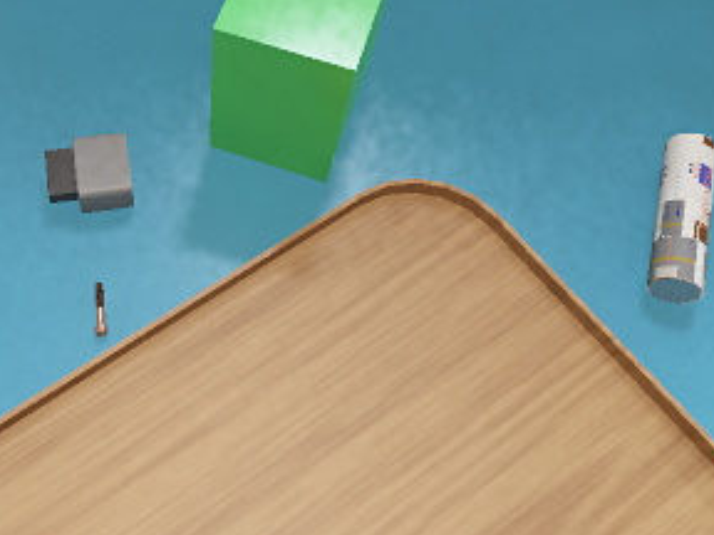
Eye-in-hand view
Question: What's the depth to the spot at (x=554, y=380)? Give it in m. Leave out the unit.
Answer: 0.330

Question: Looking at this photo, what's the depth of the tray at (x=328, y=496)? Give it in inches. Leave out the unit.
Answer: 11.8

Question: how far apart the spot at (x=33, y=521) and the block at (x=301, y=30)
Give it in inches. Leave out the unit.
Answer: 7.1

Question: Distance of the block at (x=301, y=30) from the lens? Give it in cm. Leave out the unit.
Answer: 29.3

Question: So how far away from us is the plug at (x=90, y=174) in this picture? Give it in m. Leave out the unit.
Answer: 0.321

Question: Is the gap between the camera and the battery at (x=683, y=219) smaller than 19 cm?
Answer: no

